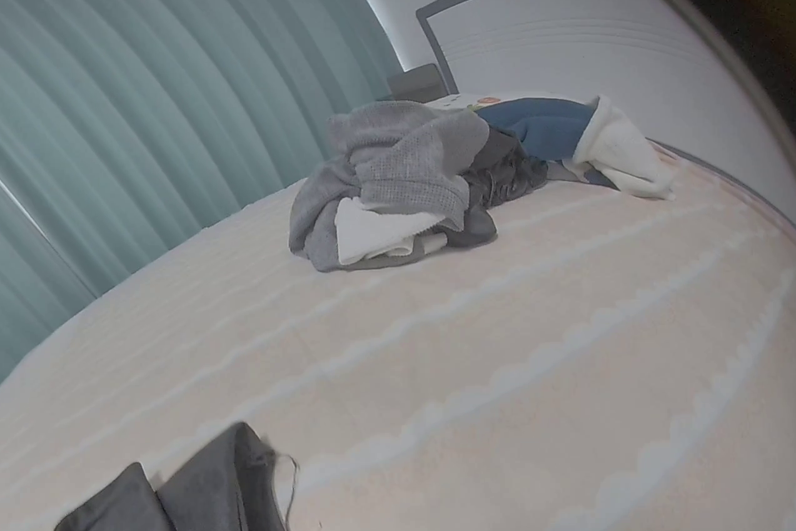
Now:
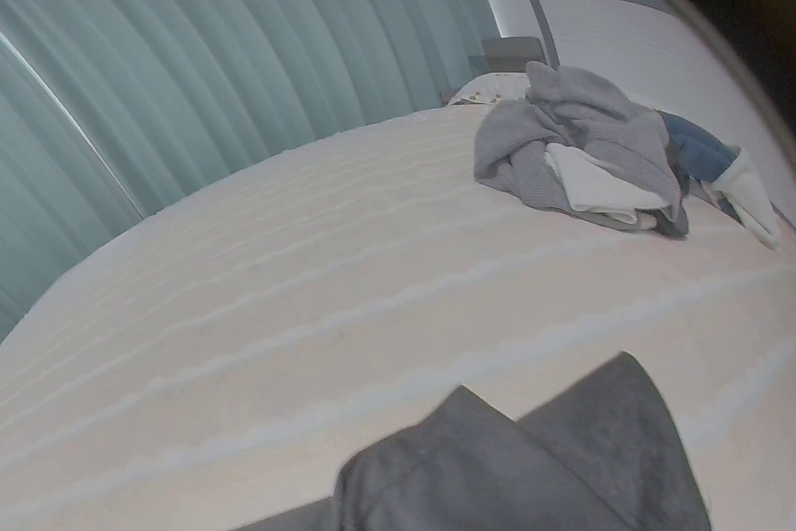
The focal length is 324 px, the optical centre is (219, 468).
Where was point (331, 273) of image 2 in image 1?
[141, 377]
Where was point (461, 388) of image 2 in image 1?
[136, 466]
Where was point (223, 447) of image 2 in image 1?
[43, 515]
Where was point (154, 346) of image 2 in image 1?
[43, 440]
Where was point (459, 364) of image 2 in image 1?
[160, 448]
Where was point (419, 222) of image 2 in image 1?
[217, 316]
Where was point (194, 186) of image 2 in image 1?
[136, 265]
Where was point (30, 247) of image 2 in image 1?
[1, 328]
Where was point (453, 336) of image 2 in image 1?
[169, 425]
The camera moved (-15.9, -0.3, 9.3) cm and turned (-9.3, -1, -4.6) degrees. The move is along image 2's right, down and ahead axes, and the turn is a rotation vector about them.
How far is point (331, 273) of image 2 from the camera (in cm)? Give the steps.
In image 1: (141, 377)
Lens distortion: too large to triangulate
Depth ≈ 23.1 cm
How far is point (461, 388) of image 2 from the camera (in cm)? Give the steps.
In image 1: (136, 466)
Lens distortion: too large to triangulate
Depth ≈ 12.7 cm
